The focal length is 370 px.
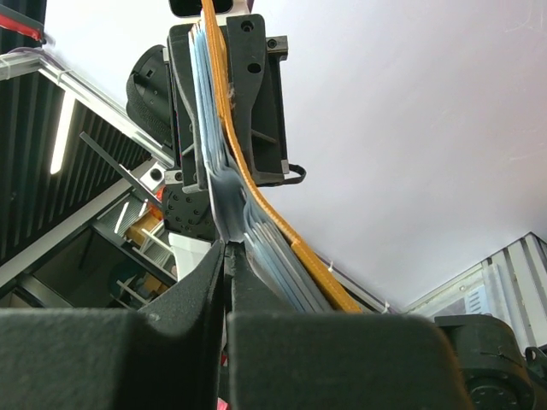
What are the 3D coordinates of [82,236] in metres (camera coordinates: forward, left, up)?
(4.199, 2.281, -0.373)

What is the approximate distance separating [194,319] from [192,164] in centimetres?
15.7

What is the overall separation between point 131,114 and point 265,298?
0.285m

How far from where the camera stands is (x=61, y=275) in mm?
3954

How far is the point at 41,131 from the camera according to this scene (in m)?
2.904

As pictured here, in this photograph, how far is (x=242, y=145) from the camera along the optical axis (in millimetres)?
170

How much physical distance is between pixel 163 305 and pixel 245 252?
51 millimetres

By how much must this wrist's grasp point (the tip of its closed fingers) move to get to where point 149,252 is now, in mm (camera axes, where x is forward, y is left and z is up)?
(4103, 1459, -544)

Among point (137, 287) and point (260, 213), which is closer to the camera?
point (260, 213)

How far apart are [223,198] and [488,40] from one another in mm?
502

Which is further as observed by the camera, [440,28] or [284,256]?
[440,28]

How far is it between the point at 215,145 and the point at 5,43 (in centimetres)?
253.4

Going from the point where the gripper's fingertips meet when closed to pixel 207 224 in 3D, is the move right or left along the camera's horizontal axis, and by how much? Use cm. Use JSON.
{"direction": "left", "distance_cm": 4.3}

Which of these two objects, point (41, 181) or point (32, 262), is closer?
point (41, 181)

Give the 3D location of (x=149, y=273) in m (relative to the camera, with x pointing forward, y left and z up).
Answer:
(4.299, 1.484, -0.825)

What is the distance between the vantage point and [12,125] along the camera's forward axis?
2576 millimetres

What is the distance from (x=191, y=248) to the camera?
0.354m

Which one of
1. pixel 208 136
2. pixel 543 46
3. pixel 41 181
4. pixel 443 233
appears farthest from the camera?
pixel 41 181

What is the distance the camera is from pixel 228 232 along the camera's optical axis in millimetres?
148

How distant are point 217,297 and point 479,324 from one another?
366 millimetres

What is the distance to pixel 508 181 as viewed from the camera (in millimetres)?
577

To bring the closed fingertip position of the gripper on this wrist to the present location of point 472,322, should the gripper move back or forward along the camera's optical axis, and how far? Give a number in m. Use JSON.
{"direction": "forward", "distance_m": 0.228}

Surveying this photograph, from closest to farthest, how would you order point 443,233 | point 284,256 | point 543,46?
point 284,256
point 543,46
point 443,233

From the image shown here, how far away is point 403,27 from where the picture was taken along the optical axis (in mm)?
514

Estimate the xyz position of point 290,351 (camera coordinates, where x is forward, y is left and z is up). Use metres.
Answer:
(0.032, -0.001, -0.013)

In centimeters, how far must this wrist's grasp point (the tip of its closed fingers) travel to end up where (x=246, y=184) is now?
2.8

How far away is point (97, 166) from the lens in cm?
409.7
